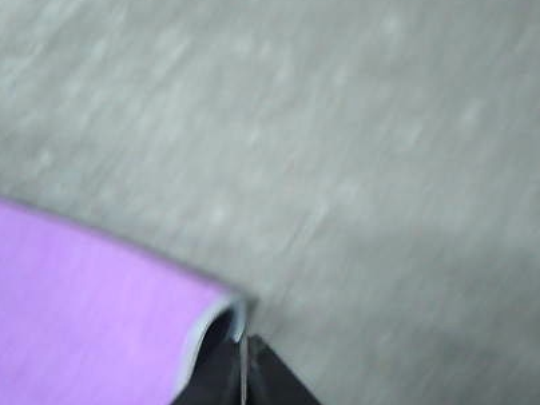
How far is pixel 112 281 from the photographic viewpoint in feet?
0.922

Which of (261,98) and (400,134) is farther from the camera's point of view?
(261,98)

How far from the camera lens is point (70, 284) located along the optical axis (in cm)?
29.2

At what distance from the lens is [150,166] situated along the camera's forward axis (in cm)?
33.6

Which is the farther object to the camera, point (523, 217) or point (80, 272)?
point (80, 272)

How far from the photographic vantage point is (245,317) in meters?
0.272

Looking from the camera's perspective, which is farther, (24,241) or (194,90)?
(194,90)

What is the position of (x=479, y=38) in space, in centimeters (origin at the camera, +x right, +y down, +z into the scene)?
(11.0, -8.7, 32.8)

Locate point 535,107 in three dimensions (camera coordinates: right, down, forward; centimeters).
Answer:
(12.6, -4.5, 29.7)

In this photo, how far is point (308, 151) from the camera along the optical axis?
1.033ft

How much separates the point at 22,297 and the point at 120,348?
0.226ft

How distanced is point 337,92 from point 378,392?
6.41 inches

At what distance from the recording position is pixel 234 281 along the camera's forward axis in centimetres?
28.4

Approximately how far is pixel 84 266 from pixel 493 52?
0.770 feet

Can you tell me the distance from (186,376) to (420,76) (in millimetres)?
195

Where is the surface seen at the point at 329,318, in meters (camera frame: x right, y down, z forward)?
(0.026, 0.050, 0.262)

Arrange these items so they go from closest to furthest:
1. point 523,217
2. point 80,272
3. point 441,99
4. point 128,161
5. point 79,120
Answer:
point 523,217, point 80,272, point 441,99, point 128,161, point 79,120

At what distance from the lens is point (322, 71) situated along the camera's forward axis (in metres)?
0.343

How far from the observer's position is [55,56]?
41.2cm

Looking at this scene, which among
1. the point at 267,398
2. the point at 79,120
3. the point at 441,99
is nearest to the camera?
the point at 267,398

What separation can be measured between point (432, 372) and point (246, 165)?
0.460 ft

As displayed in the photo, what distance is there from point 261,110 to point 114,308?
136mm

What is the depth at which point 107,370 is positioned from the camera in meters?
0.264
